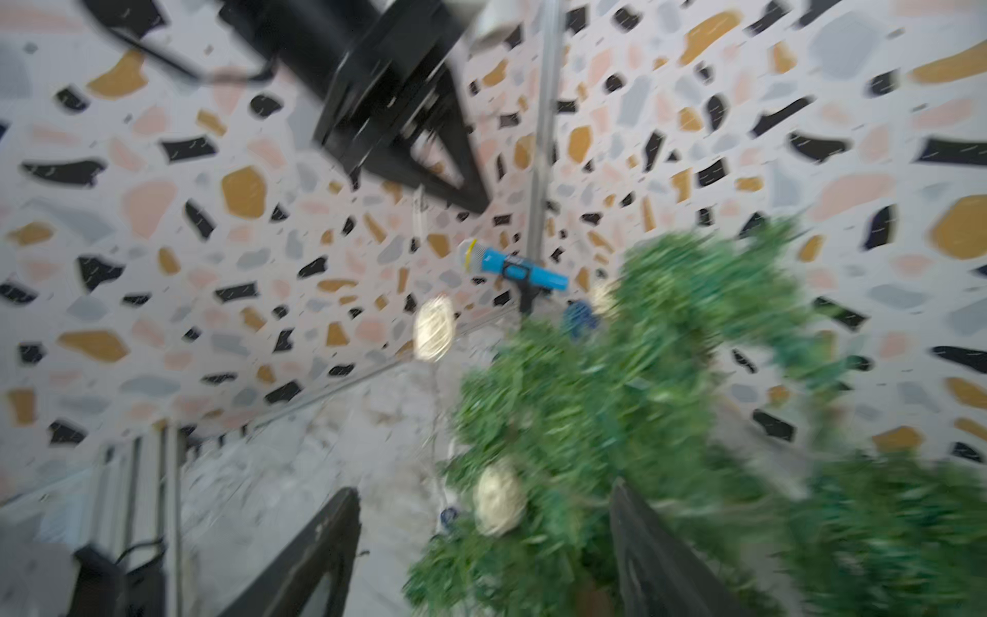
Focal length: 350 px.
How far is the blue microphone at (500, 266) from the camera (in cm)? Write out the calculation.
True size ~ 15.9 cm
Endpoints: (457, 249), (554, 289)
Size in the image = sqrt((554 - 457)**2 + (289 - 249)**2) = 105 px
Depth = focal length * true size / size in the image = 350 * 15.9 / 105 = 53.0 cm
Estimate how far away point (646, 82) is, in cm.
54.5
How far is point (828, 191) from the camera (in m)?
0.42
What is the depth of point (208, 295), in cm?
49.2
